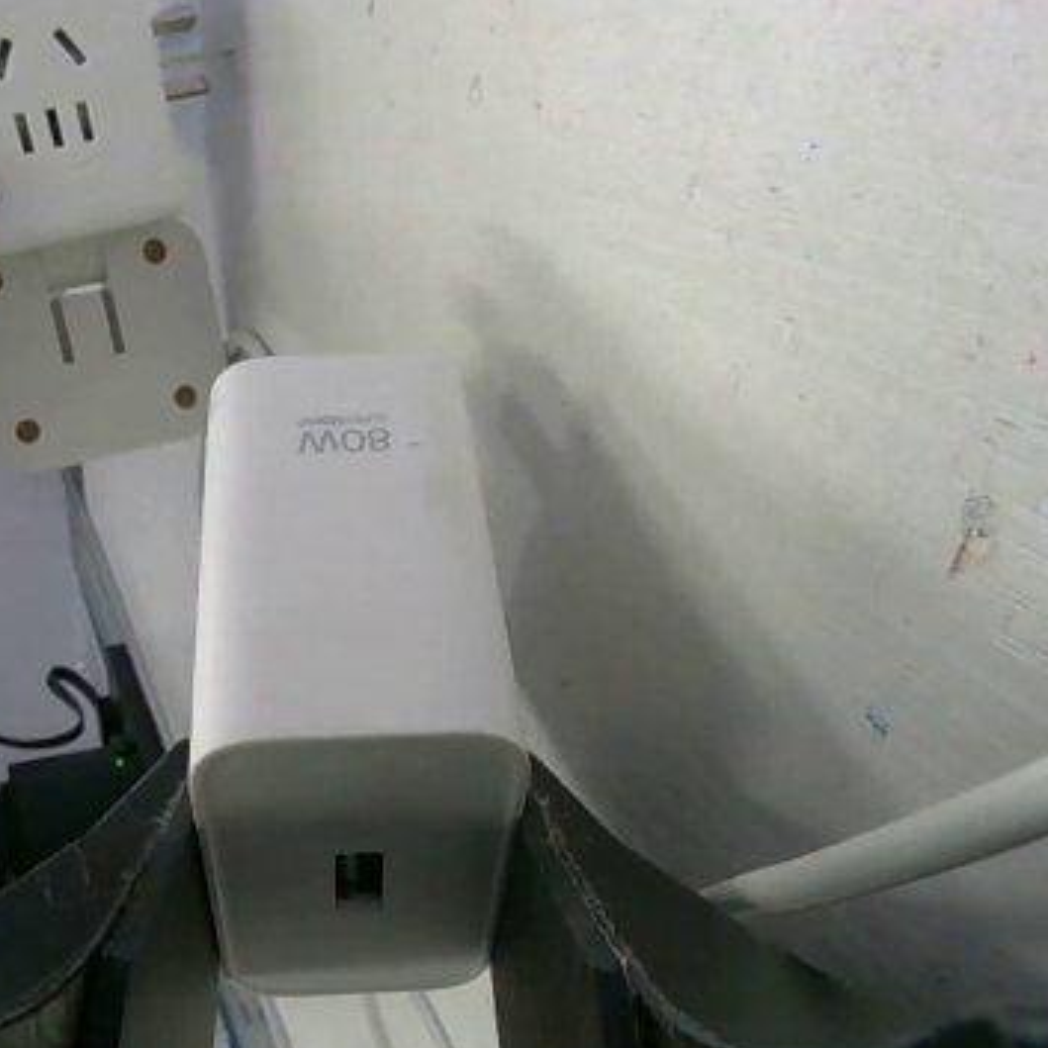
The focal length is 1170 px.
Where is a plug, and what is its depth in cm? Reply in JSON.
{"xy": [342, 598], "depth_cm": 11.2}
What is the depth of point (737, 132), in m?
0.108
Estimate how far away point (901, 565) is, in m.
0.097
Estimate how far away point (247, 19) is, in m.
0.250
